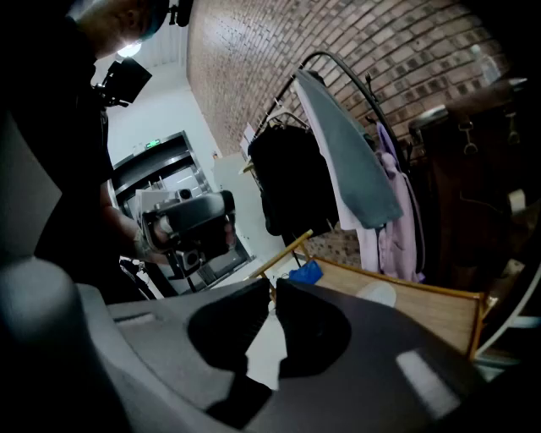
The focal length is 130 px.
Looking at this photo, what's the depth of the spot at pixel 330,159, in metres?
It's about 0.316 m away.

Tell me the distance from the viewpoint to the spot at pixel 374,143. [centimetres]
Around 48.9 cm.

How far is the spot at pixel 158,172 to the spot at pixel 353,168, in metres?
It's about 3.266 m.

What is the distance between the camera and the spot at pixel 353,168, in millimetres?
Estimated at 268 mm.

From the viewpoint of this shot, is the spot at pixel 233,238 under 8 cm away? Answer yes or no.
no

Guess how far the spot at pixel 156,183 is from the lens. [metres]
The camera is 2.108 m from the spot at pixel 156,183.

